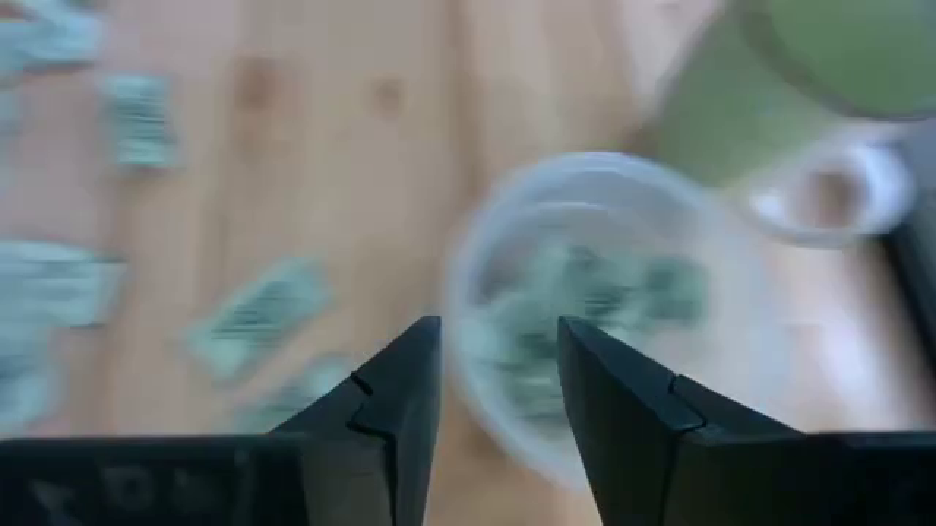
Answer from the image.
If a visual-servo error is the pale green sachet at (239, 336)'s pixel position minus the cup at (805, 82)'s, does the x part of that error point left or right? Answer: Left
A tight bounding box around the pale green sachet at (239, 336) must grow to also include the cup at (805, 82). Which side edge has to be pushed outward, the right or left one? Answer: Right
